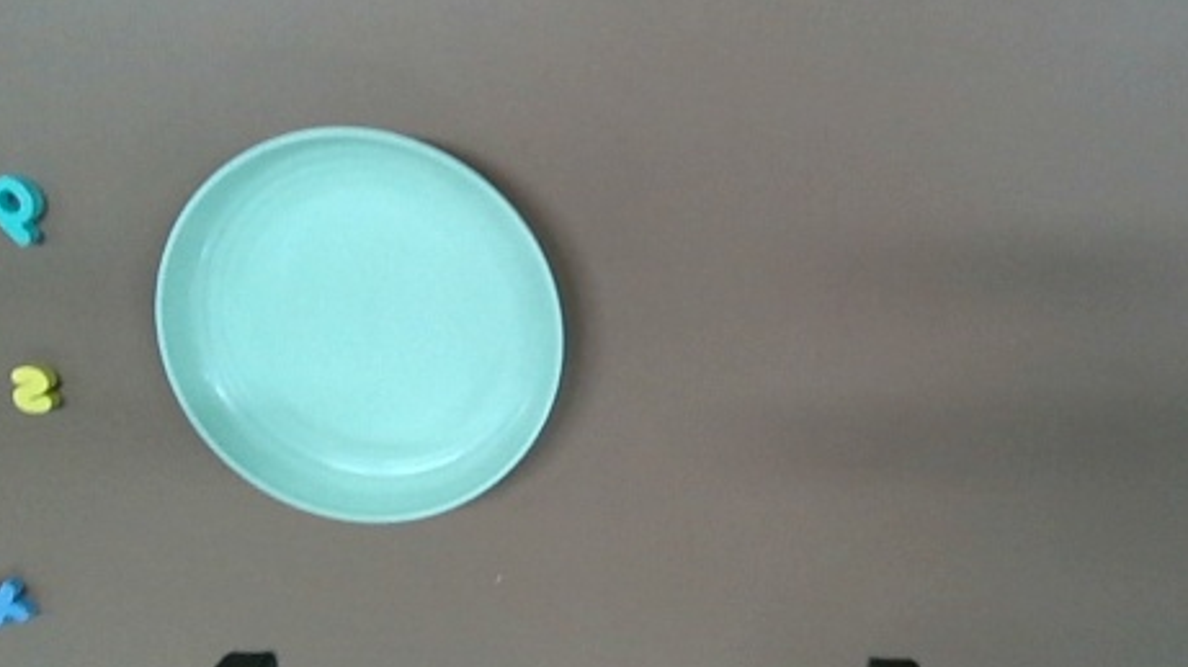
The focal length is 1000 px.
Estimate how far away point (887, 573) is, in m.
0.533
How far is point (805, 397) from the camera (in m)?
0.508
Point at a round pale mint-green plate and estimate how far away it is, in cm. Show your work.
Pixel: (359, 312)
Opposite edges: (155, 309), (561, 340)
Size in pixels = sqrt((561 - 155)^2 + (340 - 309)^2) = 407 px
Actual size ≈ 19.7 cm
Distance from the camera = focal length * actual size / size in pixels = 1000 * 19.7 / 407 = 48.4 cm
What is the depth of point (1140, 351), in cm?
49.5
